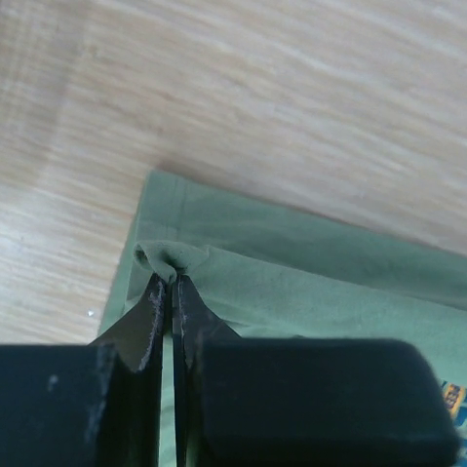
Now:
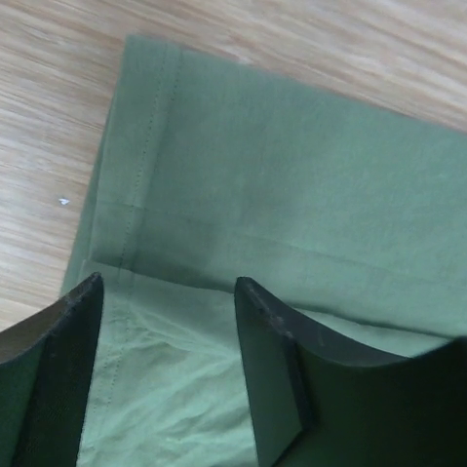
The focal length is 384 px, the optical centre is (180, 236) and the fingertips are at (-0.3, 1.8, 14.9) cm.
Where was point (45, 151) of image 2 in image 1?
[79, 281]
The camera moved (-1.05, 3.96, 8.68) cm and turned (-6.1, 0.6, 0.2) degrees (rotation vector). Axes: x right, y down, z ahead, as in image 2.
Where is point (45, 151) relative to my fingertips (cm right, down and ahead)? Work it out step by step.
Same point in image 1: (79, 281)
Lens distortion: small
Without the rotation = (79, 281) rotated by (6.1, -0.6, -0.2) degrees = (75, 240)
Shift in y = 240 − 151 = 89 px
Pixels from centre = 240 − 236 = 4 px
Depth = (focal length × move down − pixels from centre × move ahead) ÷ shift = (384 × 3.96 − 4 × 8.68) ÷ 89 = (1520.64 − 34.72) ÷ 89 = 1485.92 ÷ 89 = 16.7 cm
Right of the camera = (x − centre x) × depth ÷ focal length = (45 − 180) × 16.7 ÷ 384 = -5.9 cm
Down from the camera = (y − centre y) × depth ÷ focal length = (151 − 236) × 16.7 ÷ 384 = -3.7 cm
Offset = (right, down, depth) − fingertips = (-5.9, -3.7, 16.7) − (-0.3, 1.8, 14.9) = (-5.6, -5.5, 1.8) cm
Between the fingers? no
